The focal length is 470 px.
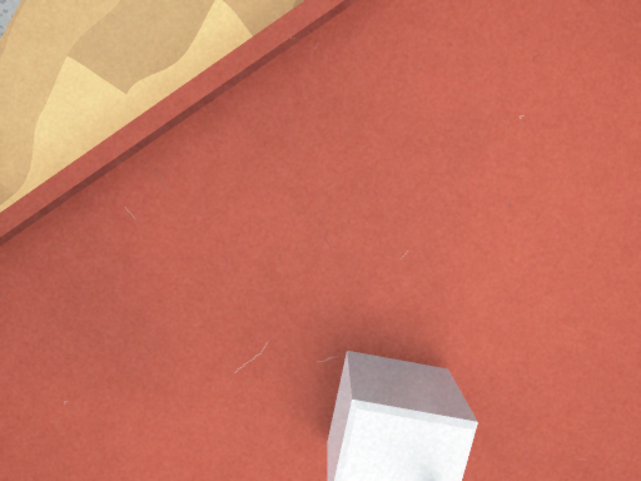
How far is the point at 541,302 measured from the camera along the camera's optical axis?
13.8 cm

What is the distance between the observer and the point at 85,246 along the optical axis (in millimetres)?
136

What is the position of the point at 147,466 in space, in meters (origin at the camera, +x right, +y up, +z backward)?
(-0.055, -0.072, -0.149)

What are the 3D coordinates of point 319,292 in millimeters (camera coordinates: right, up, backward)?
(0, -15, -138)

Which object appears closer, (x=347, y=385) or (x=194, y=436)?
(x=347, y=385)

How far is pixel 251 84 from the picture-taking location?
12.7 cm

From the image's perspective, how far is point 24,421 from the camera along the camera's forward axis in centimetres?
14.7

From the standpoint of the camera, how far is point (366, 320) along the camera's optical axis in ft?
0.457

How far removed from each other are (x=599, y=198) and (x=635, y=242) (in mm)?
17

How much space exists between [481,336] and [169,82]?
0.380ft

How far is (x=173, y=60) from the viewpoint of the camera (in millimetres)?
129

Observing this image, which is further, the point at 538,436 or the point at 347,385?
the point at 538,436

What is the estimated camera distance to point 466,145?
0.130 m

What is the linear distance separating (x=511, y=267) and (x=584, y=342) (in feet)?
0.107

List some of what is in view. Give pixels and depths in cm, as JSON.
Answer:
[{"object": "tray", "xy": [341, 242], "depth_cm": 13.5}, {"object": "block", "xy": [398, 422], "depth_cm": 11.2}]

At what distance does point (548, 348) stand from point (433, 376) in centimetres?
3.7

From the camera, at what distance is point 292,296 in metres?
0.138
